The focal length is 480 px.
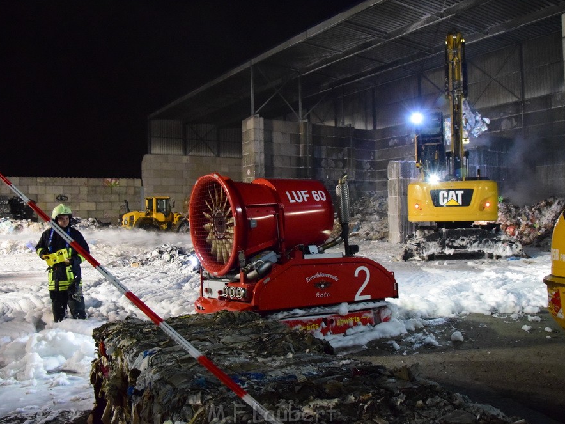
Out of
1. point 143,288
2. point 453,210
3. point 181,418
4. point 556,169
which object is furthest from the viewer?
point 556,169

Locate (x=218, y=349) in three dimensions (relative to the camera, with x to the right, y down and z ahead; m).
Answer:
(-0.38, 0.82, 2.83)

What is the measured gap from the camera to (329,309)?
17.0ft

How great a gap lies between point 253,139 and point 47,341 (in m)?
12.6

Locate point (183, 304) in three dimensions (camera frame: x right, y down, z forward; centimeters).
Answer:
(-141, 131, 673)

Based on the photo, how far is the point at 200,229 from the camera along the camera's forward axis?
5.50 meters

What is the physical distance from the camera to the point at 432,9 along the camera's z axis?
13.7 m

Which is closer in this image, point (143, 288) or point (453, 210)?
point (143, 288)

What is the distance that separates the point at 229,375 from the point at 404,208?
45.7ft

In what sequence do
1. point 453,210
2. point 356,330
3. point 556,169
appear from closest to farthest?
point 356,330 < point 453,210 < point 556,169

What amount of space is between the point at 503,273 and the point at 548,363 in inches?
188

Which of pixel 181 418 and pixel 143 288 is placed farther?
pixel 143 288

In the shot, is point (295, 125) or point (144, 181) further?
point (144, 181)

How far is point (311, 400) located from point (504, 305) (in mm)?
5050

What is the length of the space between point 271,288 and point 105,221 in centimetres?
2267

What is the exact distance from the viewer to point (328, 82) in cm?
2100

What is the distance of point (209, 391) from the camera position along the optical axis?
216 cm

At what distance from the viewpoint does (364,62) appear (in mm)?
18413

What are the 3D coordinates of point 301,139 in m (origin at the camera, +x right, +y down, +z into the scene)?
(0.71, -2.73, 18.13)

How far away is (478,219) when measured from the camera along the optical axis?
11209 mm

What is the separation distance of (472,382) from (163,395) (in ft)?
9.01

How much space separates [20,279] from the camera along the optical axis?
991cm

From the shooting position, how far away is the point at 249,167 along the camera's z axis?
664 inches
